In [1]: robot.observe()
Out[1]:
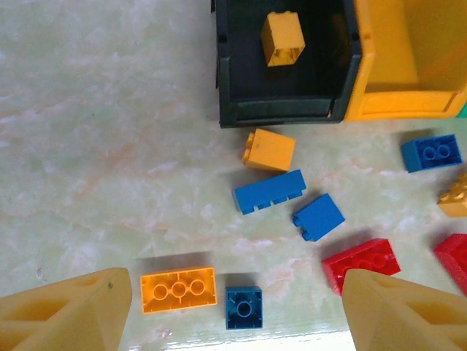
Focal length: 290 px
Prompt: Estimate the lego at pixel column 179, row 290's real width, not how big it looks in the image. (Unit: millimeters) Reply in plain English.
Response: A gripper closing on the lego at pixel column 179, row 290 needs an opening of about 32 millimetres.

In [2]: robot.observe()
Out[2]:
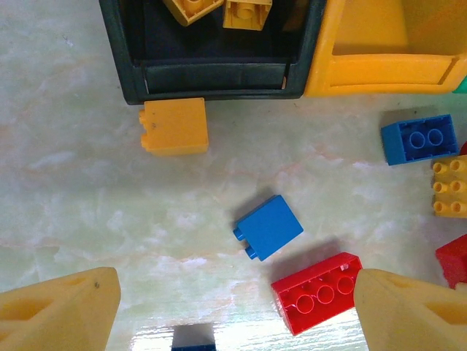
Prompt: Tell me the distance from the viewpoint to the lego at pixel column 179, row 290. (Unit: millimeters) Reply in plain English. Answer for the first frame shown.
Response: The distance from the camera to the lego at pixel column 179, row 290 is 252 millimetres.

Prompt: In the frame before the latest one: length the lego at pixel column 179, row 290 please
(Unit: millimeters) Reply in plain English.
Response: The real-world length of the lego at pixel column 179, row 290 comes to approximately 64 millimetres.

